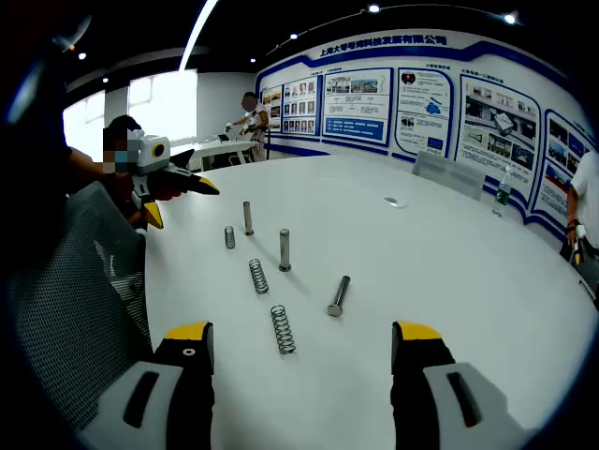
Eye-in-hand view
- How much distance separates the camera from the spot at pixel column 407, row 82? I need it in inches.
- 59.9 in
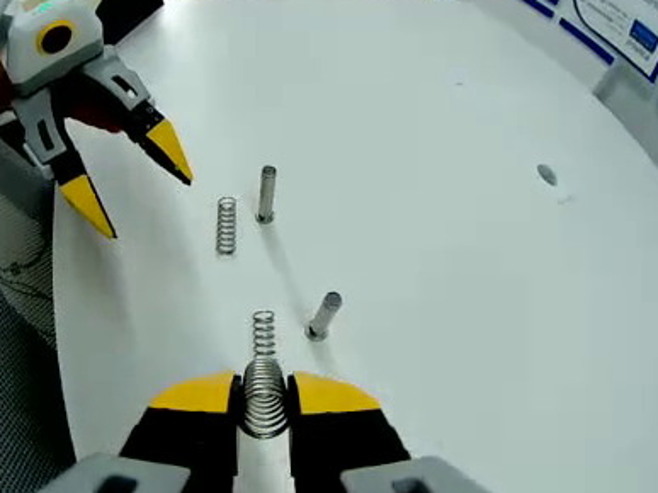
- How much distance separates the camera from the spot at pixel column 198, row 150? I need it in inches.
- 13.6 in
